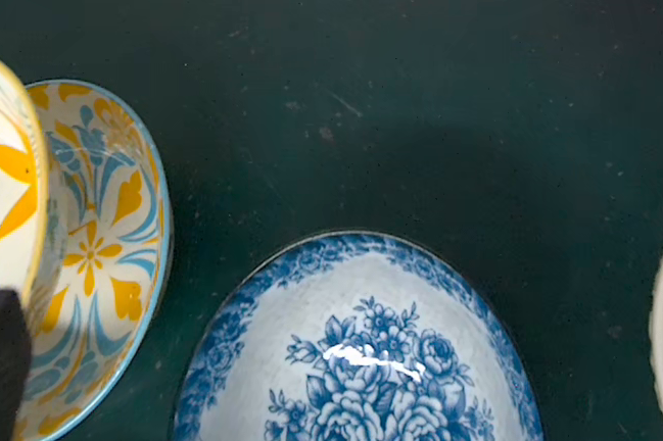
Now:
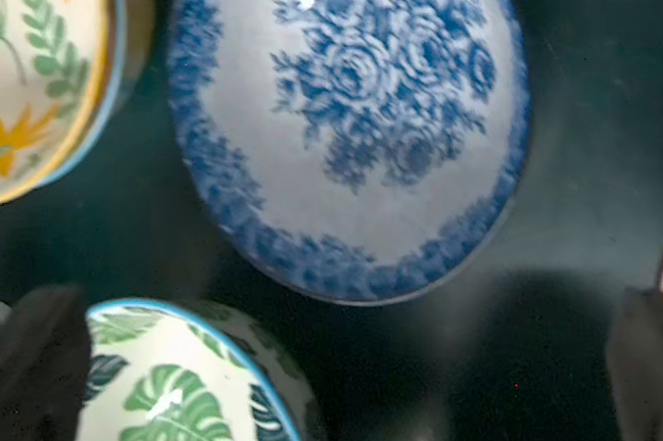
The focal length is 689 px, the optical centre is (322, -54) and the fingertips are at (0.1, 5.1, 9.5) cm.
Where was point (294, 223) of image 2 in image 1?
out of view
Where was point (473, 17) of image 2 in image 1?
[481, 430]
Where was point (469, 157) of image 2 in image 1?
out of view
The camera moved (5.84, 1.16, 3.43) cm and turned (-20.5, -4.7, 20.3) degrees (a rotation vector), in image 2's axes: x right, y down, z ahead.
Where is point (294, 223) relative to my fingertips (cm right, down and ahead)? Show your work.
In image 1: out of view, so can't triangulate
Depth by eye ≈ 21.9 cm
Right of the camera ≈ -0.9 cm
Down from the camera ≈ 8.2 cm
From the fingertips = (right, down, depth) - fingertips = (-0.9, 8.2, 21.9) - (0.1, 5.1, 9.5) = (-1.0, 3.1, 12.4) cm
Between the fingers? no
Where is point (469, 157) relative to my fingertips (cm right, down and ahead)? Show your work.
In image 1: out of view, so can't triangulate
Depth by eye ≈ 20.2 cm
Right of the camera ≈ 4.3 cm
Down from the camera ≈ 5.8 cm
From the fingertips = (right, down, depth) - fingertips = (4.3, 5.8, 20.2) - (0.1, 5.1, 9.5) = (4.2, 0.7, 10.7) cm
Between the fingers? no
